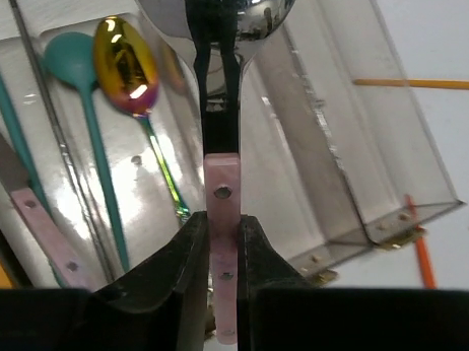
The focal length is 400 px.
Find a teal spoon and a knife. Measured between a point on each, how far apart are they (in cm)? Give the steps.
Teal spoon: pixel (68, 53), depth: about 27.3 cm
Knife: pixel (70, 267), depth: about 22.2 cm
Offset across the image: about 13.8 cm
Depth offset = 27.3 - 22.2 = 5.1 cm
Distance = sqrt(offset across the image^2 + depth offset^2) = sqrt(13.8^2 + 5.1^2) = 14.7 cm
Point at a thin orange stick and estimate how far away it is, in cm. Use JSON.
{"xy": [424, 254], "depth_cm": 33.6}
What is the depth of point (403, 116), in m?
0.30
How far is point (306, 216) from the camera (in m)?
0.32
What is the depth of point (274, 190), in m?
0.31
